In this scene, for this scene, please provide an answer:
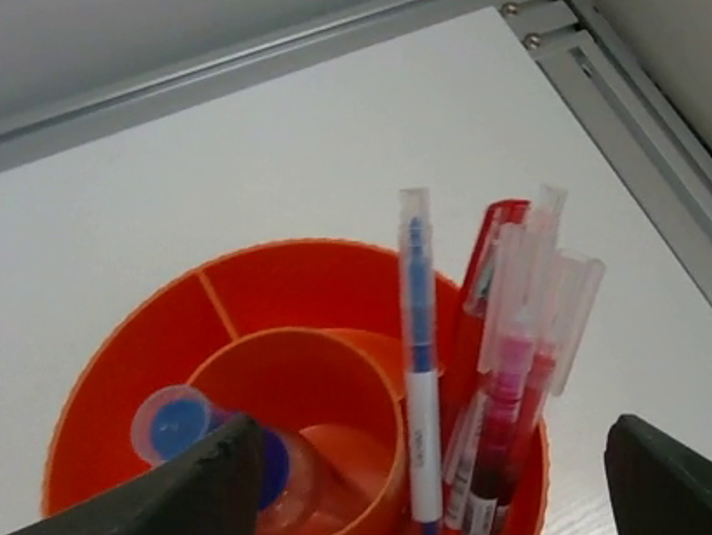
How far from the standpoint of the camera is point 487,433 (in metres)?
0.19

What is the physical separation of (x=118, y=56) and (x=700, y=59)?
345mm

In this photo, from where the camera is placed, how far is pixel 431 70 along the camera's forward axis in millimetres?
396

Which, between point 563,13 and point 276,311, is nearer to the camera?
point 276,311

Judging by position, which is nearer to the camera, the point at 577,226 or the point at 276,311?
the point at 276,311

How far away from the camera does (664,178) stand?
0.37 metres

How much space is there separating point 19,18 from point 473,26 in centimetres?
24.5

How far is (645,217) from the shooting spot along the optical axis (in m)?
0.34

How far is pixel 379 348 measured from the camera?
24.5 cm

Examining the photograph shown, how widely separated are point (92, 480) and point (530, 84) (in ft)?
0.98

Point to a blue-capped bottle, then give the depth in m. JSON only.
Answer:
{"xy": [186, 426], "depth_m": 0.163}

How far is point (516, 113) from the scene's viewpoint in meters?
0.38

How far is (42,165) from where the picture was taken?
1.255 ft

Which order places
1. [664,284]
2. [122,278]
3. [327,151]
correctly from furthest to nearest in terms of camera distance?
[327,151] → [122,278] → [664,284]

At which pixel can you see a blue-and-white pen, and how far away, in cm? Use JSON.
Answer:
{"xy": [422, 409], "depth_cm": 19.5}

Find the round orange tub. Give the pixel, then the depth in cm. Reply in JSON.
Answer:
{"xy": [141, 360], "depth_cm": 23.2}

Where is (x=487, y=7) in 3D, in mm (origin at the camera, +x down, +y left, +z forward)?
(-163, -84, 438)

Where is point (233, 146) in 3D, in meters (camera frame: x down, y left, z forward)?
(-0.063, 0.063, 0.380)

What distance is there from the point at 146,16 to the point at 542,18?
23.6 cm

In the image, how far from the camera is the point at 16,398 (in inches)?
12.56
